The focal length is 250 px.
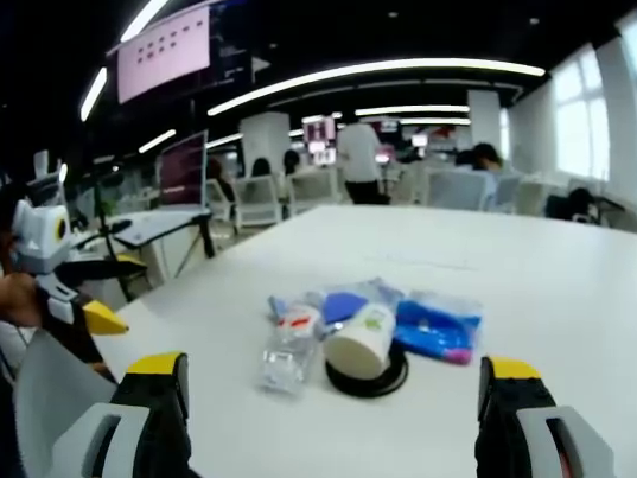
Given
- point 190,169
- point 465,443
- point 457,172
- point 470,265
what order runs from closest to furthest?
1. point 465,443
2. point 470,265
3. point 190,169
4. point 457,172

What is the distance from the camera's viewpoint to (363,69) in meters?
3.41

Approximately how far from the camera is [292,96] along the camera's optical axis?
4.95m

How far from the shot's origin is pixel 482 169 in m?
1.62

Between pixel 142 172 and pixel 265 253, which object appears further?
pixel 142 172

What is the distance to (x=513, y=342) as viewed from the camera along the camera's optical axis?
0.27 metres

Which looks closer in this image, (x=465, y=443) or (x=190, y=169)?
(x=465, y=443)

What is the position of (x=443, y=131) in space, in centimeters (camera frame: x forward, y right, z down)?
(510.7, 294.8, -262.5)

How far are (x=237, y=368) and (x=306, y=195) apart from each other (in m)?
2.24

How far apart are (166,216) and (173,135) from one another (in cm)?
541.4

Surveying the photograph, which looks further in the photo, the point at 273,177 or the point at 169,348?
the point at 273,177

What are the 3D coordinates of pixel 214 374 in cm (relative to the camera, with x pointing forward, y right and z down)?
(29.7, -15.0, 18.9)

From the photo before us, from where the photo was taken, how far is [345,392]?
0.844 ft

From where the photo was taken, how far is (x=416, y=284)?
0.48 m

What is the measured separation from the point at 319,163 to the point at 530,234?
331.1 centimetres

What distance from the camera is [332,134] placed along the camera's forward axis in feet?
11.17

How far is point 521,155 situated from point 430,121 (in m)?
2.38

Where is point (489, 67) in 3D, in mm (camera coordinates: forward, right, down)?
(2676, 2748, -2886)

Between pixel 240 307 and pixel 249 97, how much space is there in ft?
17.01

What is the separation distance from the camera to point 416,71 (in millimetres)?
3986

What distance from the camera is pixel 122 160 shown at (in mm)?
4211

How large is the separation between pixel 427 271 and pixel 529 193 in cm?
269.4

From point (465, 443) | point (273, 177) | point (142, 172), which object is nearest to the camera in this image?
point (465, 443)
